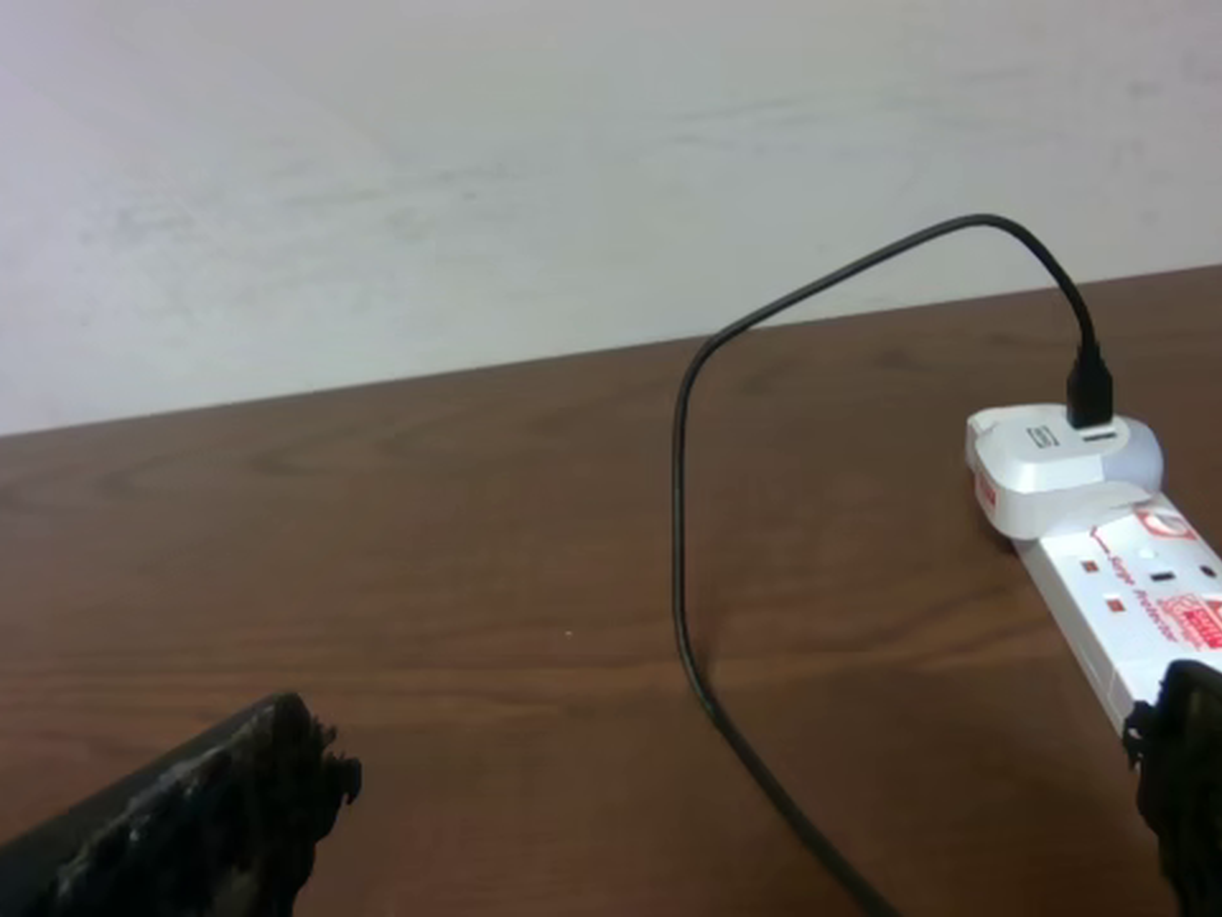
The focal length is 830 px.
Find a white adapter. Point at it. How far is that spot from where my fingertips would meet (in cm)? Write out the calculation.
Where the fingertips would meet: pixel (710, 758), depth ≈ 9.5 cm
White adapter: pixel (1154, 607), depth ≈ 28.7 cm
Ahead = object depth - fingertip depth = 28.7 - 9.5 = 19.2 cm
Right of the fingertips ≈ 15.5 cm
Down from the fingertips ≈ 1.9 cm
Distance = √(ahead² + right² + down²) = √(19.2² + 15.5² + 1.9²) = 24.7 cm
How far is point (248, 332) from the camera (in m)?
0.61
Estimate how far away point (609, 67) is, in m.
0.53
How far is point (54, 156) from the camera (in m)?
0.55
